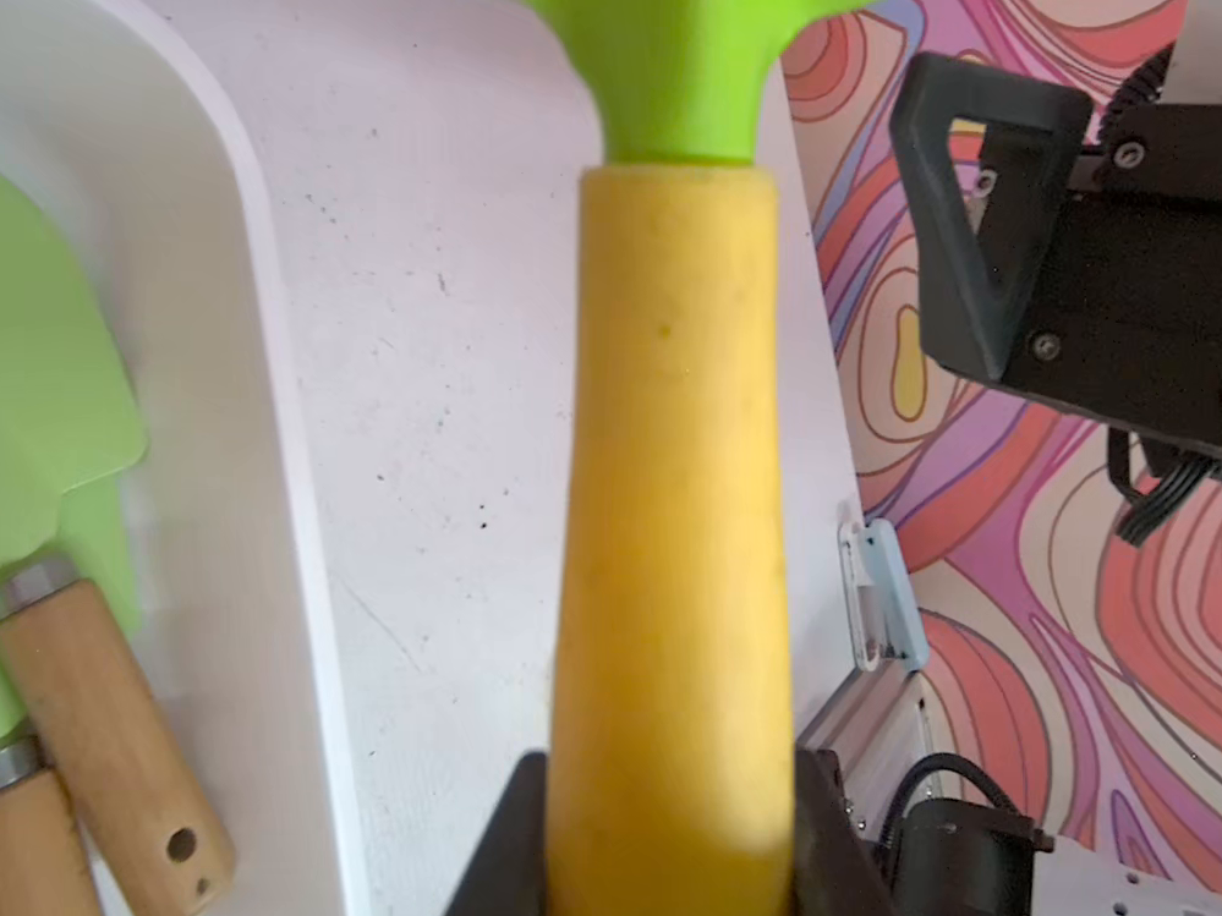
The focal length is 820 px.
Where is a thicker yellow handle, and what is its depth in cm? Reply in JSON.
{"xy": [622, 835], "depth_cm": 6.2}
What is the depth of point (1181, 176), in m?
0.19
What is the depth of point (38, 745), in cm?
19.3
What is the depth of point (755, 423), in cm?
6.7
